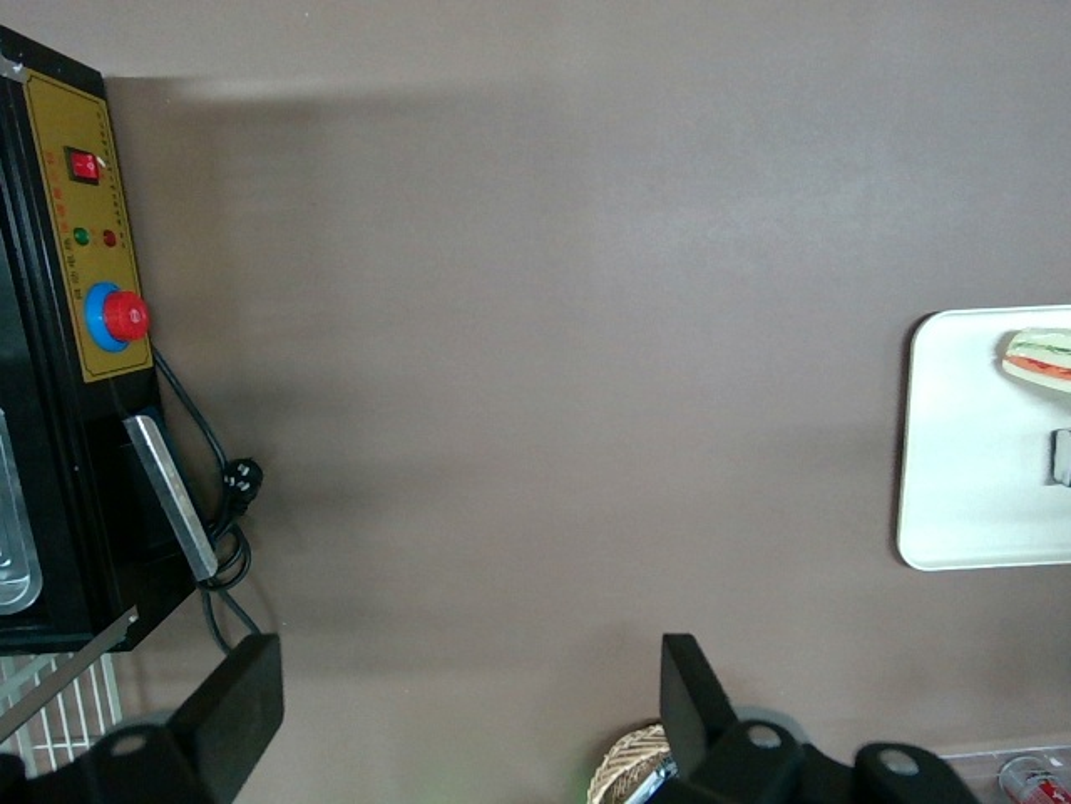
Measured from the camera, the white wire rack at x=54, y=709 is 0.63m away.
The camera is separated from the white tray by 0.63m.
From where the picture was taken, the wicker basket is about 0.65m away.
